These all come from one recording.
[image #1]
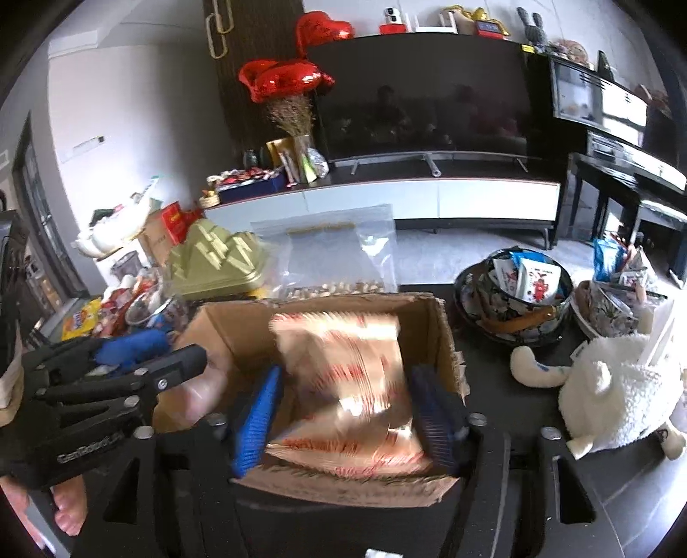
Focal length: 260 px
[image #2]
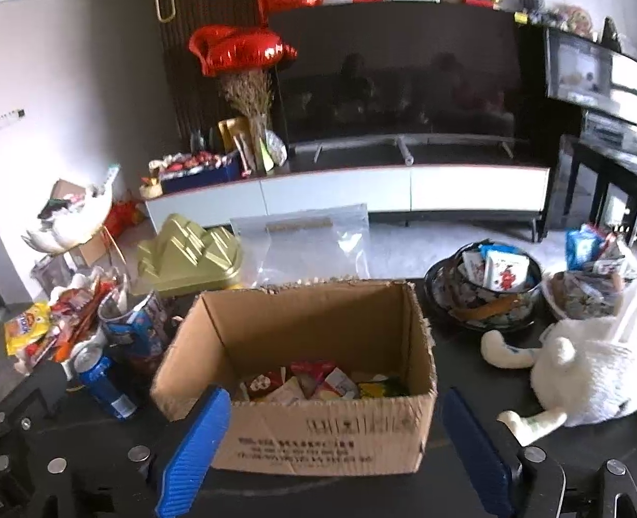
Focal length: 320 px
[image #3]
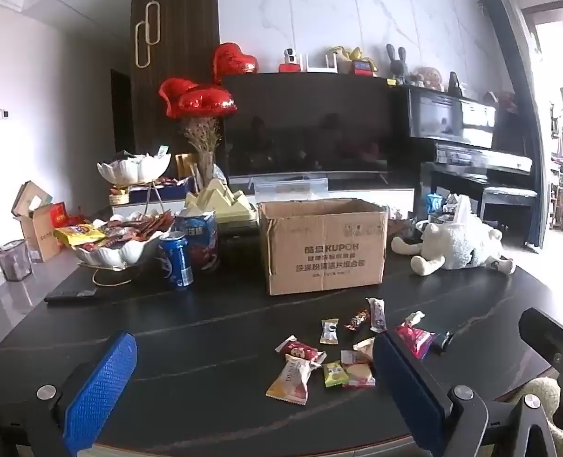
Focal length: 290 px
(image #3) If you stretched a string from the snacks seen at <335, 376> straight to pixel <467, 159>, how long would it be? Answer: 189.9 cm
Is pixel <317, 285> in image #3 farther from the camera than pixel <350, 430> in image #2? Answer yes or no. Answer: yes
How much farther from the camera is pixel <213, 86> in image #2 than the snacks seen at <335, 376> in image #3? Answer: 114.6 cm
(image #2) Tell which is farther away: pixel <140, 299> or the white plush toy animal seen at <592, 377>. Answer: pixel <140, 299>
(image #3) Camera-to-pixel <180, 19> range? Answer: 157.6 cm
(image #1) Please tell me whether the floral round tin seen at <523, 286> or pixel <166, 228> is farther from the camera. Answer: pixel <166, 228>
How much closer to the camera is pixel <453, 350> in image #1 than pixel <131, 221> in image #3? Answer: 50.7 cm
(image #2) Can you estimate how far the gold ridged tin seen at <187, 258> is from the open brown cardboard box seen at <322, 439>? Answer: 35.4 cm
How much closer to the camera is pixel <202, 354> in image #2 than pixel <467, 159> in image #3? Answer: 129.3 cm
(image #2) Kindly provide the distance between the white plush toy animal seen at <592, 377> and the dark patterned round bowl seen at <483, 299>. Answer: 19.9 cm
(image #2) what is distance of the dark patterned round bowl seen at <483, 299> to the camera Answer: 41.0 cm
